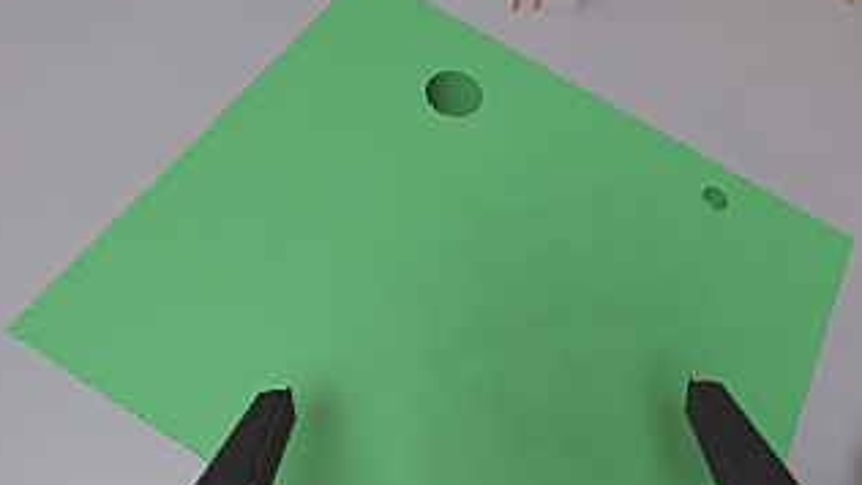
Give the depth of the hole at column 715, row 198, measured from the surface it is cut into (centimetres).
0.8
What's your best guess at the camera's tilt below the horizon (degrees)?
64
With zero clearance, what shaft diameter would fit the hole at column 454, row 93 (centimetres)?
1.8
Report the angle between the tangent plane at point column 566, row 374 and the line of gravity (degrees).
90
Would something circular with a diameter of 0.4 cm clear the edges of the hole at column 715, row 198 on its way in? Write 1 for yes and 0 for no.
1
